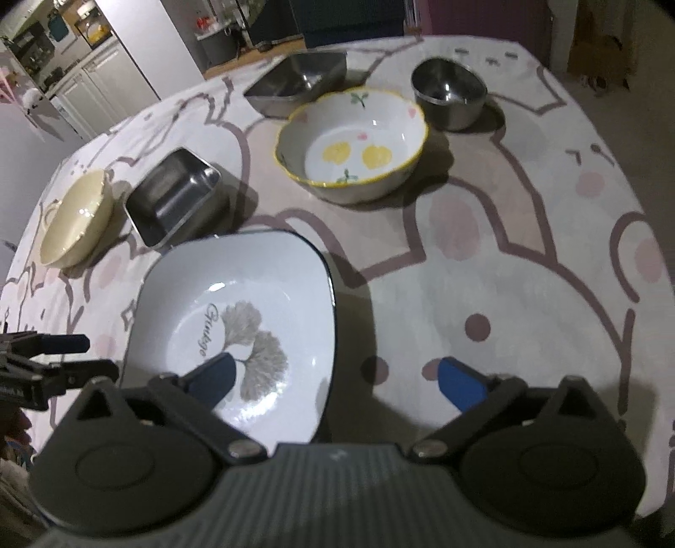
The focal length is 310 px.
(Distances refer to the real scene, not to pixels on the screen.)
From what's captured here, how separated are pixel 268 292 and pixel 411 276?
0.114 m

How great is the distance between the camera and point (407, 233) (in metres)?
0.254

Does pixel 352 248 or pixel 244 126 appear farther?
pixel 244 126

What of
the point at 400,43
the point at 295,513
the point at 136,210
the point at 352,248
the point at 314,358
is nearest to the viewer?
the point at 295,513

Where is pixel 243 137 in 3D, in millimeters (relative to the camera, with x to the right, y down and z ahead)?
(-125, -200, 366)

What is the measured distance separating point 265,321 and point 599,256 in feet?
0.982

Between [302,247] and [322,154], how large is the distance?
5.57 inches

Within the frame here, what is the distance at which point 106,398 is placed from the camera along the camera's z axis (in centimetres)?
6.4

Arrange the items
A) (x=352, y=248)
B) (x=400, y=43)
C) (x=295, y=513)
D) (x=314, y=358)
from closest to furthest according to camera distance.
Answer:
(x=295, y=513) → (x=314, y=358) → (x=352, y=248) → (x=400, y=43)

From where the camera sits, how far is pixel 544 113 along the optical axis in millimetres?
285

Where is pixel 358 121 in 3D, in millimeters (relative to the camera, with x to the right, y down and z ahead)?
(23, -185, 310)

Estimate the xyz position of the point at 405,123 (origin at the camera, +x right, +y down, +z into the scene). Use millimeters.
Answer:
(69, -167, 280)

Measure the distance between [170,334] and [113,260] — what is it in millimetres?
176

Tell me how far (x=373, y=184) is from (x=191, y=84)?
2.295 meters

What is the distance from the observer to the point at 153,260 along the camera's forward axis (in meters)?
0.311

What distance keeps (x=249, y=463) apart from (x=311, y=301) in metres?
0.174

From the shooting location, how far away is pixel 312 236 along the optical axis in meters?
0.273

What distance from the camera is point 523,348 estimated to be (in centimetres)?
19.7

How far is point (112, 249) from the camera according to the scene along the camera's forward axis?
1.116 ft

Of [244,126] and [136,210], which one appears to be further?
[244,126]

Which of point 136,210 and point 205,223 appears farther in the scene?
point 136,210

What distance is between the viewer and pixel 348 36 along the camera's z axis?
0.861 metres

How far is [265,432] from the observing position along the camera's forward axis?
0.668ft
